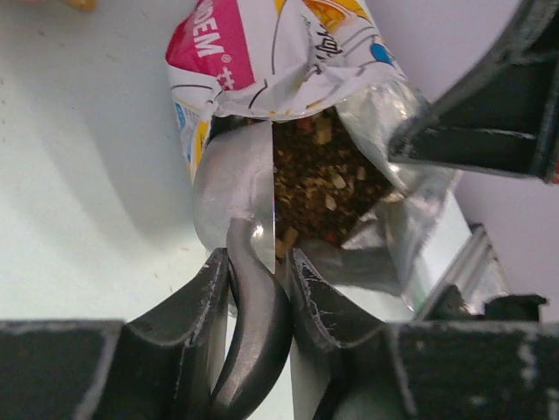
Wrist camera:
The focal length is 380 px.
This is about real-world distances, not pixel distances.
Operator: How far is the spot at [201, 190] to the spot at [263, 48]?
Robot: Approximately 160mm
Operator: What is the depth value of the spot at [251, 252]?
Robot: Approximately 141mm
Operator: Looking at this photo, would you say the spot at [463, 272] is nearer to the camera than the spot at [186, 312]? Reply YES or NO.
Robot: NO
